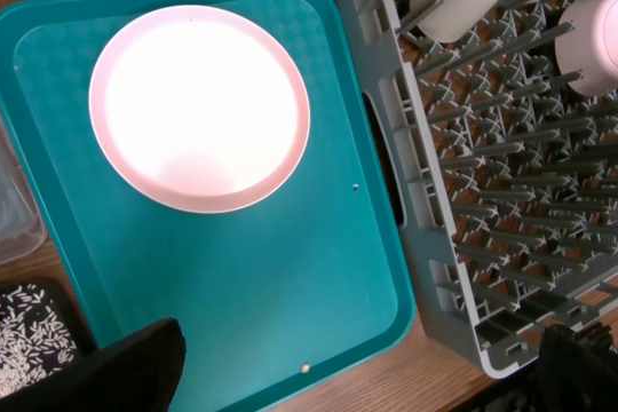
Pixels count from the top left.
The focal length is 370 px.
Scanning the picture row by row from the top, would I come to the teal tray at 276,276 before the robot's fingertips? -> yes
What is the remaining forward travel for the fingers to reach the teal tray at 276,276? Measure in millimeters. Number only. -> 245
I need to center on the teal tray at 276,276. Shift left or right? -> left
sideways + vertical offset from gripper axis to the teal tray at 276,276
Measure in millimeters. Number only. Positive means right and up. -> [-89, -163]
